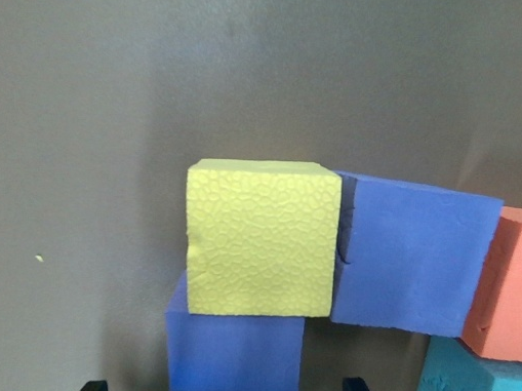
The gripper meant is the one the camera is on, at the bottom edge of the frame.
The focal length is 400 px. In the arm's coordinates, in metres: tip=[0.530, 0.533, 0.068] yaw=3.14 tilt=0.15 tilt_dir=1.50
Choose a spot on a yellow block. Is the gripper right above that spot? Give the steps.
Yellow block: at (263, 219)
Going straight down, the gripper lands at: (228, 369)
Offset right in the image: about 0.016 m
Offset up in the image: about 0.068 m
Image right, in the arm's axes = (cos(yaw), sin(yaw)) = (cos(3.14), sin(3.14)) = (-1.000, 0.002)
Image up, in the arm's axes = (-sin(yaw), cos(yaw)) = (-0.002, -1.000)
Move = offset right * image right + offset up * image up = 0.016 * (-1.000, 0.002) + 0.068 * (-0.002, -1.000) = (-0.016, -0.068) m
Target = tip + move = (0.530, 0.533) + (-0.016, -0.068) = (0.514, 0.465) m
Distance to move = sqrt((-0.016)^2 + (-0.068)^2) = 0.070 m
Lined up (within 0.02 m)? 0.070 >= 0.02, so no
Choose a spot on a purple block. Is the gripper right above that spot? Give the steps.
Purple block: at (233, 364)
Going straight down, the gripper lands at: (228, 369)
Offset right in the image: about 0.003 m
Offset up in the image: about 0.002 m
Image right, in the arm's axes = (cos(yaw), sin(yaw)) = (cos(3.14), sin(3.14)) = (-1.000, 0.002)
Image up, in the arm's axes = (-sin(yaw), cos(yaw)) = (-0.002, -1.000)
Move = offset right * image right + offset up * image up = 0.003 * (-1.000, 0.002) + 0.002 * (-0.002, -1.000) = (-0.003, -0.002) m
Target = tip + move = (0.530, 0.533) + (-0.003, -0.002) = (0.527, 0.531) m
Distance to move = sqrt((-0.003)^2 + (-0.002)^2) = 0.004 m
Lined up (within 0.02 m)? 0.004 < 0.02, so yes
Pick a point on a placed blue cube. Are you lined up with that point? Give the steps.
Placed blue cube: at (412, 241)
Going straight down, the gripper lands at: (228, 369)
Offset right in the image: about 0.076 m
Offset up in the image: about 0.057 m
Image right, in the arm's axes = (cos(yaw), sin(yaw)) = (cos(3.14), sin(3.14)) = (-1.000, 0.002)
Image up, in the arm's axes = (-sin(yaw), cos(yaw)) = (-0.002, -1.000)
Move = offset right * image right + offset up * image up = 0.076 * (-1.000, 0.002) + 0.057 * (-0.002, -1.000) = (-0.076, -0.057) m
Target = tip + move = (0.530, 0.533) + (-0.076, -0.057) = (0.454, 0.476) m
Distance to move = sqrt((-0.076)^2 + (-0.057)^2) = 0.095 m
Lined up (within 0.02 m)? 0.095 >= 0.02, so no
